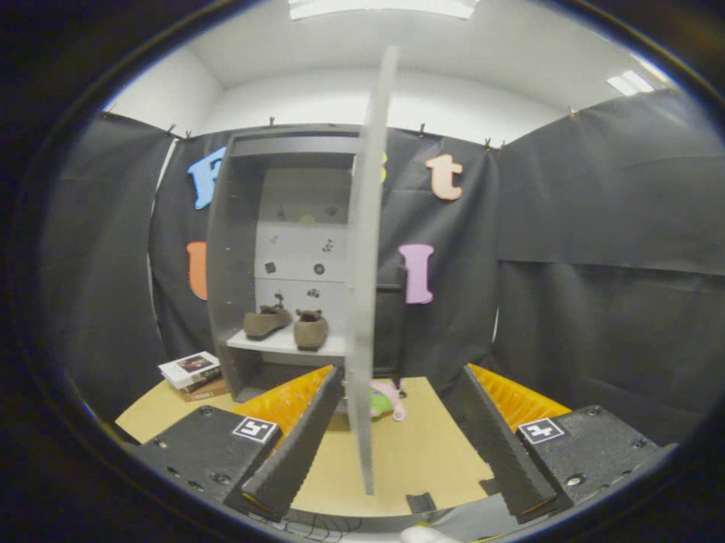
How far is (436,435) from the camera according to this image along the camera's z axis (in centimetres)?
54.4

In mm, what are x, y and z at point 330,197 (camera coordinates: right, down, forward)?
(-116, -290, 817)

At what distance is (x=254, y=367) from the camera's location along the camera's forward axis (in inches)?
28.77

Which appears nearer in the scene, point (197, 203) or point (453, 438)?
point (453, 438)

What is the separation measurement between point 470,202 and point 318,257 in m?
0.701

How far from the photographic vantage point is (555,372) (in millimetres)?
624

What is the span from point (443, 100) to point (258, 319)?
137.2cm

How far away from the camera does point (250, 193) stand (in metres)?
0.704

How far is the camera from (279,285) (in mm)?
816

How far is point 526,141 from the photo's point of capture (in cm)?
72.3

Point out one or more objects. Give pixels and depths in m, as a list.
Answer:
- grey shoe cabinet (239, 249): 0.683 m
- tan tabletop (413, 453): 0.463 m

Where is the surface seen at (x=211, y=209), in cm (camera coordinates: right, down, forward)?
(-37.9, -17.6, 51.1)

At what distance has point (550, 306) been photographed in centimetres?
69.8

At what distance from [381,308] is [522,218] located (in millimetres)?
733

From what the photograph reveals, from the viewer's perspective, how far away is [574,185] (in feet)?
1.782

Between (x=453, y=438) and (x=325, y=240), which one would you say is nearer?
(x=453, y=438)

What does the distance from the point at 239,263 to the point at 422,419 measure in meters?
0.804

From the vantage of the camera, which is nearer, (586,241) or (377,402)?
(586,241)
